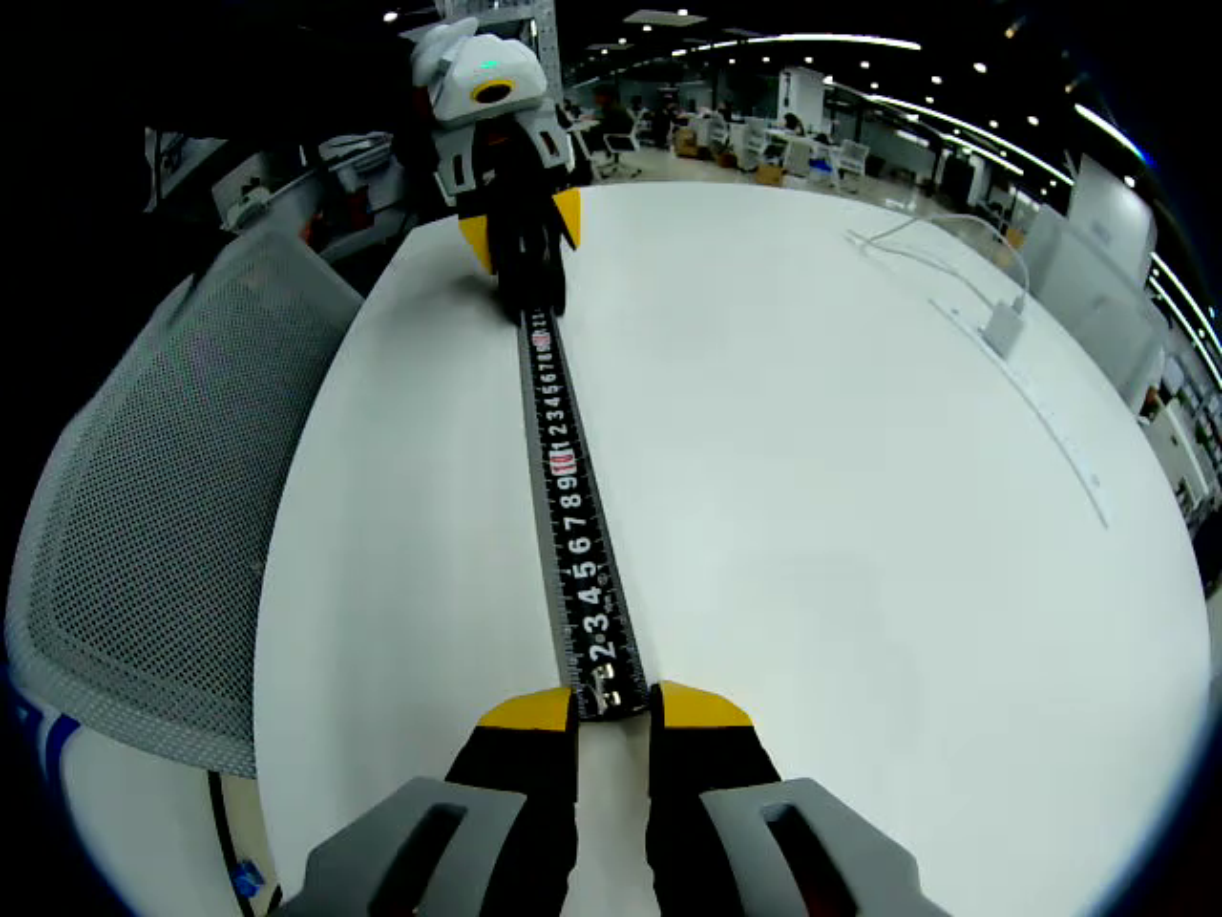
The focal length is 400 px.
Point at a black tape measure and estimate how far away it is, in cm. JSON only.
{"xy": [592, 621], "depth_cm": 13.2}
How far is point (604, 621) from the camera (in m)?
0.132
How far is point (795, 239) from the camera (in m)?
0.322
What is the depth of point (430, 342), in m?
0.252
